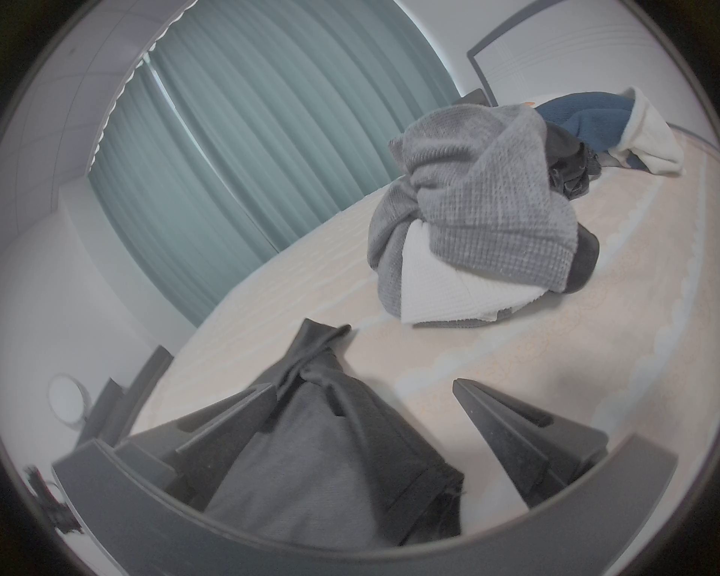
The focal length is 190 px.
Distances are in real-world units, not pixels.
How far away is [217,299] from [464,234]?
2.231m

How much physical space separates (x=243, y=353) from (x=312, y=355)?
23.2 cm

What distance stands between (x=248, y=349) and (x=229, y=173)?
4.654 feet

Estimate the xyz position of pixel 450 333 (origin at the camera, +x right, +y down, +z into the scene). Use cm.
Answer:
(6.4, 3.1, 12.7)

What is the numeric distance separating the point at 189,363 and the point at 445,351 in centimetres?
75.3

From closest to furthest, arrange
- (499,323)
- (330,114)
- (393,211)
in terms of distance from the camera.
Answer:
(499,323) < (393,211) < (330,114)

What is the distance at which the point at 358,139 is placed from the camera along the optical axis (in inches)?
40.31

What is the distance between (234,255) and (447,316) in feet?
5.749

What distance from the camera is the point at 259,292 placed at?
59.0cm

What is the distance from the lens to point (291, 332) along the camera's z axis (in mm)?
258

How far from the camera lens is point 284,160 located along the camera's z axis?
3.527ft

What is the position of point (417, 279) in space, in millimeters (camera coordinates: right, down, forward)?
(42, -6, 137)

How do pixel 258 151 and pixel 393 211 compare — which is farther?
pixel 258 151

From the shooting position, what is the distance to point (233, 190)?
1164mm

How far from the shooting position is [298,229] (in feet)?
4.368

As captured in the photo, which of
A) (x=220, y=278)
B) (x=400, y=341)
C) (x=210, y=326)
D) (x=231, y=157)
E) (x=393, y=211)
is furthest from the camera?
(x=220, y=278)

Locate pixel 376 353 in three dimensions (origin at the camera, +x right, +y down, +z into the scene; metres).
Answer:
(0.013, 0.052, 0.152)

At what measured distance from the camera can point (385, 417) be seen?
93 millimetres

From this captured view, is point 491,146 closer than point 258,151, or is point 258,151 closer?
point 491,146

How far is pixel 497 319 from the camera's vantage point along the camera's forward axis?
0.355ft

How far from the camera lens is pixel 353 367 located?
15.3 cm

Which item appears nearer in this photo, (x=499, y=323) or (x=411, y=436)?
(x=411, y=436)

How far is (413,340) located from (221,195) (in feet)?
5.465
